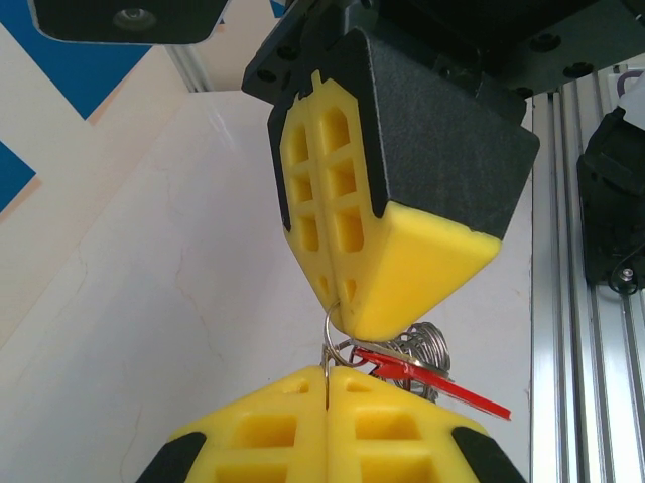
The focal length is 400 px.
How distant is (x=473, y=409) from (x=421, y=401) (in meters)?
0.372

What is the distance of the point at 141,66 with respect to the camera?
770 mm

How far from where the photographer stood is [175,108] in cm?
86.7

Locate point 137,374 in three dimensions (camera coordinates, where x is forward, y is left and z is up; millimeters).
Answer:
(504, 238, -172)

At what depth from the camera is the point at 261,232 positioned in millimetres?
596

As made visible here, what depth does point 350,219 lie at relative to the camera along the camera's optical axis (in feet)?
0.315

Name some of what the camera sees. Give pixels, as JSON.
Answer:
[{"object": "small split ring", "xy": [330, 337]}]

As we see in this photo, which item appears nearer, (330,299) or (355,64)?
(355,64)

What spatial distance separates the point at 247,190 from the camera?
2.165 ft

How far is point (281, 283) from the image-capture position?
53.5 cm

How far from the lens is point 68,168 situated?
0.650m

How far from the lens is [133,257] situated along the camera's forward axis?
2.071ft

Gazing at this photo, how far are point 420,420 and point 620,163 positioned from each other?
1.407ft

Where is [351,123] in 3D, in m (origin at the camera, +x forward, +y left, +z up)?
(0.086, -0.006, 0.026)

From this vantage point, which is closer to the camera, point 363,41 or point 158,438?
point 363,41

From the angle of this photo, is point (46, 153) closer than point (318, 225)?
No
